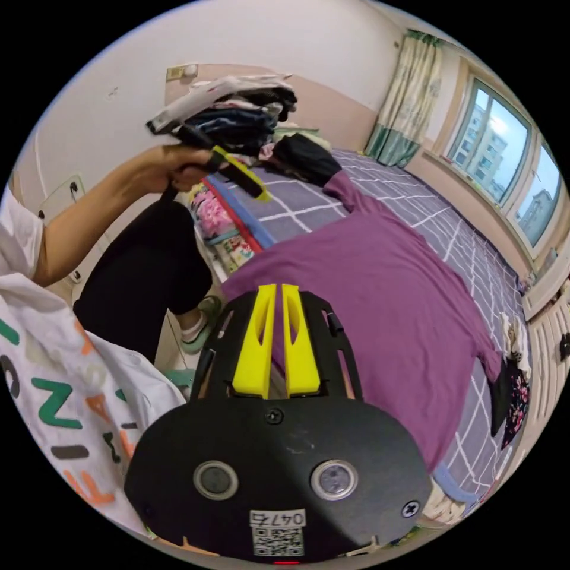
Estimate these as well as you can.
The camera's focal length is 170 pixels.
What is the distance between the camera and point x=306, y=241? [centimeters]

34.0 cm.

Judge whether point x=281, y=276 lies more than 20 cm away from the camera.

Yes.

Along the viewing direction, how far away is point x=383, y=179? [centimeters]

84.9 cm.

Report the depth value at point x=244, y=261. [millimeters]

320 mm.

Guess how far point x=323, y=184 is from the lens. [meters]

0.536 m.

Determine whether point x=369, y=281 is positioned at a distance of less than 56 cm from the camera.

Yes.

